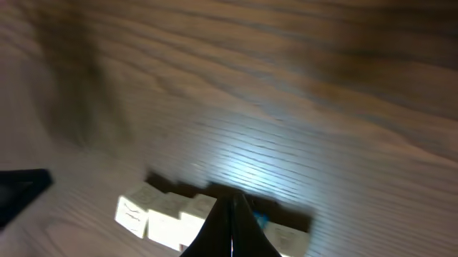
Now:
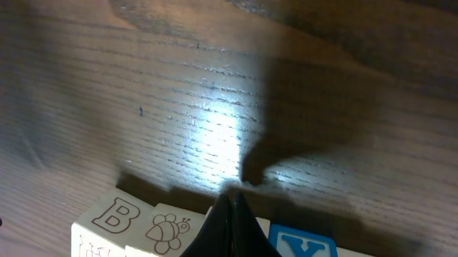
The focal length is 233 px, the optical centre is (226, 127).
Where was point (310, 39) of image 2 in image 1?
[248, 103]
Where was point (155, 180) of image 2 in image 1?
[168, 177]
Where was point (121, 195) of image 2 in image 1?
[146, 185]
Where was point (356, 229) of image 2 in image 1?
[280, 210]
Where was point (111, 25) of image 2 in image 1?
[154, 89]
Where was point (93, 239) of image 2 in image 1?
[130, 206]
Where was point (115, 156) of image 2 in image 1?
[146, 161]
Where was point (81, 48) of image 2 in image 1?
[137, 99]
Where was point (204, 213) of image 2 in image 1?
[195, 200]
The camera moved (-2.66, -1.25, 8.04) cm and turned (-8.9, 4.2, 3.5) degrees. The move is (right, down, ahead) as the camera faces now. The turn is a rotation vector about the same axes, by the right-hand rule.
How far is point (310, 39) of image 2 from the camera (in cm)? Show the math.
Match in image 1: (248, 103)
Lens distortion: small
With the camera's turn undone = (248, 103) rotated by (8.9, -4.2, -3.5) degrees = (229, 65)
Disparity in x = 229 - 310 = -81 px
Pixels from centre = 229 - 226 = 3 px
Depth = (focal length · move right - pixels from centre · move ahead) / disparity = (233 · (-2.66) - 3 · 8.04) / (-81) = (-619.78 - 24.12) / (-81) = -643.9 / (-81) = 7.9 cm
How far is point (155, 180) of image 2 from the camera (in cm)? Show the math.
Match in image 1: (168, 177)
Lens distortion: small
With the camera's turn undone = (168, 177) rotated by (8.9, -4.2, -3.5) degrees = (153, 145)
Disparity in y = 145 - 180 = -35 px
Pixels from centre = 145 - 127 = 18 px
Depth = (focal length · move down - pixels from centre · move ahead) / disparity = (233 · (-1.25) - 18 · 8.04) / (-35) = (-291.25 - 144.72) / (-35) = -435.97 / (-35) = 12.5 cm
